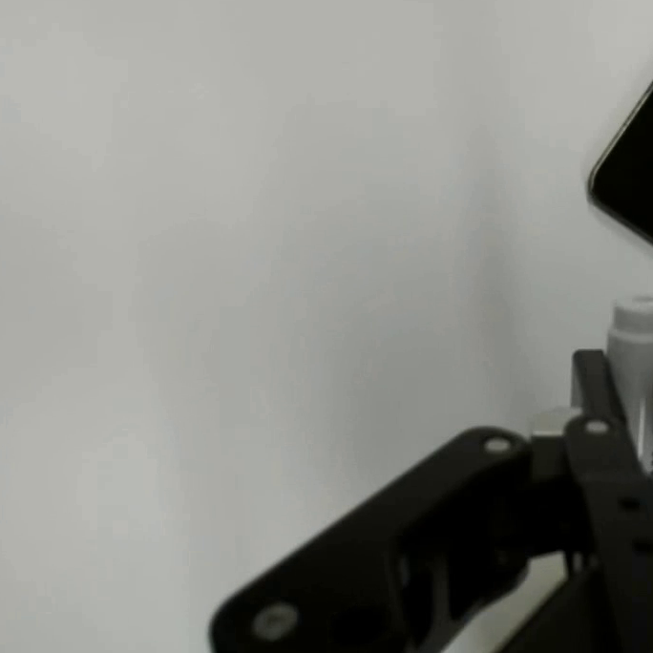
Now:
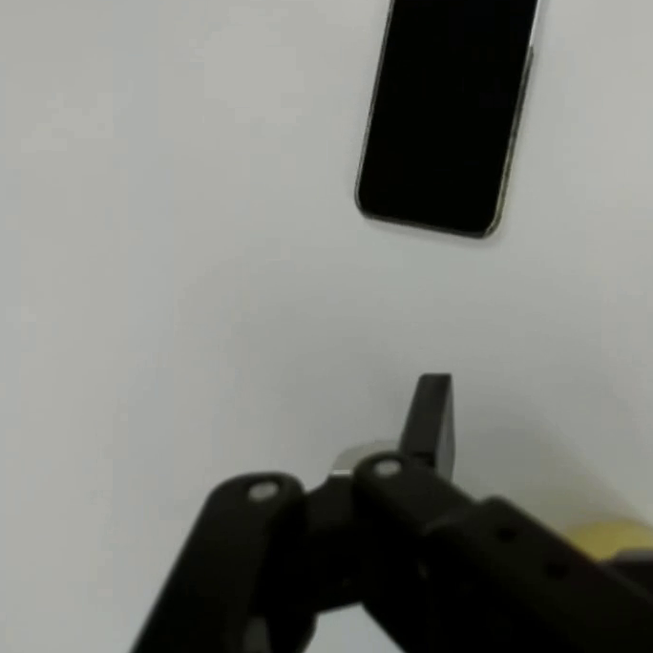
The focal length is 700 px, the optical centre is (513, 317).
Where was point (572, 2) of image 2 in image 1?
out of view
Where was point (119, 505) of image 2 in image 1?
[214, 385]
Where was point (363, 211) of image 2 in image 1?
[591, 196]
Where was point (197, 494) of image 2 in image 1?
[294, 410]
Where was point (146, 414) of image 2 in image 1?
[279, 308]
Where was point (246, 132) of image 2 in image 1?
[506, 61]
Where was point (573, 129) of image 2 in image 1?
out of view
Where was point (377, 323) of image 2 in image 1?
[555, 321]
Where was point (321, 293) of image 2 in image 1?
[509, 264]
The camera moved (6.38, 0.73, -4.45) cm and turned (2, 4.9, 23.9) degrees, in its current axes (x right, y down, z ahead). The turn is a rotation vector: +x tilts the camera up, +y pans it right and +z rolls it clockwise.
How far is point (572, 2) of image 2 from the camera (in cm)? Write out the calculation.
Match in image 1: out of view, so can't triangulate
Depth ≈ 34.6 cm
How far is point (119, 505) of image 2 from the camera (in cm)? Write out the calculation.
Match in image 1: (214, 385)
Lens distortion: small
Corrected for the turn = (214, 385) rotated by (-2, -4.9, -23.9) degrees = (201, 546)
Disparity in x = 201 − 119 = 82 px
Pixels from centre = 201 − 513 = -312 px
Depth = (focal length × move right − pixels from centre × move ahead) / disparity = (700 × 6.38 − (-312) × (-4.45)) / 82 = (4466 − 1388.4) / 82 = 3077.6 / 82 = 37.5 cm
